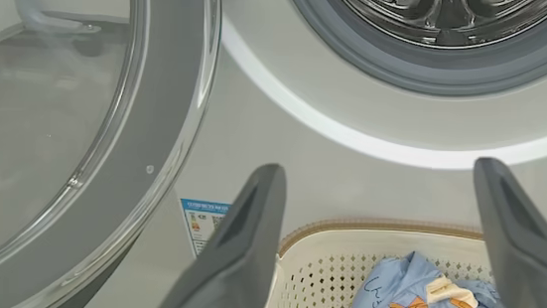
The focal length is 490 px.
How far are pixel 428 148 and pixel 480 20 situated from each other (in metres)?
0.14

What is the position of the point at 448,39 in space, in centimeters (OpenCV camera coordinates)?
(16.6, -10.8, 44.9)

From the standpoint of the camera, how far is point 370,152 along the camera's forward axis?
50.7cm

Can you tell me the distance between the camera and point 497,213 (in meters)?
0.09

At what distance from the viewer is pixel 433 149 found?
1.642 feet

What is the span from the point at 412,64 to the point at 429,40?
0.03 m

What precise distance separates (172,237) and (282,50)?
378 millimetres

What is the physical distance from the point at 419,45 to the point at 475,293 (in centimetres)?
27.0

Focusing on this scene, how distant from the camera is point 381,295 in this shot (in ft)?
1.67

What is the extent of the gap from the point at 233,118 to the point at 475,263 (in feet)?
1.00

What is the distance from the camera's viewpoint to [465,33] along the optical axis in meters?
0.44

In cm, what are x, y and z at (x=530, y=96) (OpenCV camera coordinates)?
(24.3, -5.1, 43.9)

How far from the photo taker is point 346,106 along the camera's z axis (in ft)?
1.64

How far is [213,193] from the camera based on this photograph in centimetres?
60.0

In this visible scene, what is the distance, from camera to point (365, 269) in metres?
0.58

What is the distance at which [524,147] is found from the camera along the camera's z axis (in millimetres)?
466

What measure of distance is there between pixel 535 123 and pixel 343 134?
7.51 inches

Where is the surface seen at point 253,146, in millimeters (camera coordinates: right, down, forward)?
(-19, -9, 540)
